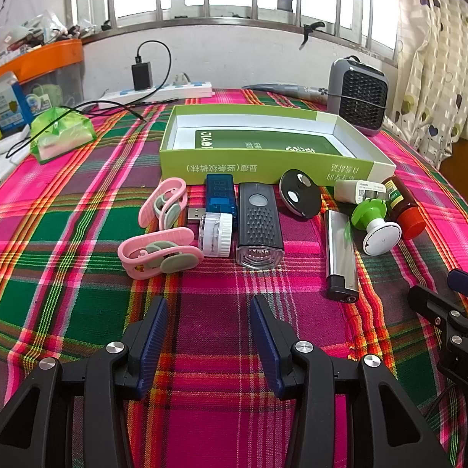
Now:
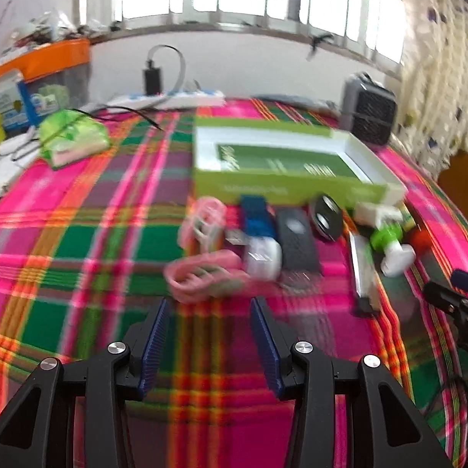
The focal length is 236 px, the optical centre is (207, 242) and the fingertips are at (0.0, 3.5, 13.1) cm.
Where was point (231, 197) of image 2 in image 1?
[198, 177]
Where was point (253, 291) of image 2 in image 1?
[207, 268]
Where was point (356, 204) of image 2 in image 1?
[337, 181]
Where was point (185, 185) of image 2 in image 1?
[158, 169]
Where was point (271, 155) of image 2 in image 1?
[252, 138]
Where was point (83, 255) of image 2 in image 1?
[56, 238]
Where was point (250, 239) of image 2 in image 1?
[206, 215]
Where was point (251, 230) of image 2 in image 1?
[213, 207]
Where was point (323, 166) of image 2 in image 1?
[306, 147]
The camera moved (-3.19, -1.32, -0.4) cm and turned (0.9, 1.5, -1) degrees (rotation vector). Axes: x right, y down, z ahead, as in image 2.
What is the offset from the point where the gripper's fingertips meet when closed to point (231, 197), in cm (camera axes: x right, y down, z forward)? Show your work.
Same point in image 1: (198, 177)
Lens distortion: small
Corrected for the turn = (198, 177) rotated by (-0.9, -1.5, 1) degrees = (193, 181)
Parallax in x = 193 − 231 = -38 px
Pixels from centre = 193 − 207 = -14 px
Depth = (focal length × move right − pixels from centre × move ahead) / parallax = (236 × (-3.19) − (-14) × (-0.4)) / (-38) = (-752.84 − 5.6) / (-38) = -758.44 / (-38) = 20.0 cm
Right of the camera = (x − centre x) × depth / focal length = (231 − 207) × 20.0 / 236 = 2.0 cm
Down from the camera = (y − centre y) × depth / focal length = (197 − 242) × 20.0 / 236 = -3.8 cm
From the fingertips = (right, down, depth) − fingertips = (2.0, -3.8, 20.0) − (0.0, 3.5, 13.1) = (2.0, -7.3, 6.9) cm
Between the fingers? no
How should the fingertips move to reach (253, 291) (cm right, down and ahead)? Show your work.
Same point in image 1: (207, 268)
Lens distortion: small
Corrected for the turn = (207, 268) rotated by (-0.9, -1.5, 1) degrees = (200, 272)
Parallax in x = 200 − 253 = -53 px
Pixels from centre = 200 − 207 = -7 px
Depth = (focal length × move right − pixels from centre × move ahead) / parallax = (236 × (-3.19) − (-7) × (-0.4)) / (-53) = (-752.84 − 2.8) / (-53) = -755.64 / (-53) = 14.3 cm
Right of the camera = (x − centre x) × depth / focal length = (253 − 207) × 14.3 / 236 = 2.8 cm
Down from the camera = (y − centre y) × depth / focal length = (291 − 242) × 14.3 / 236 = 3.0 cm
From the fingertips = (right, down, depth) − fingertips = (2.8, 3.0, 14.3) − (0.0, 3.5, 13.1) = (2.8, -0.5, 1.2) cm
Between the fingers? maybe
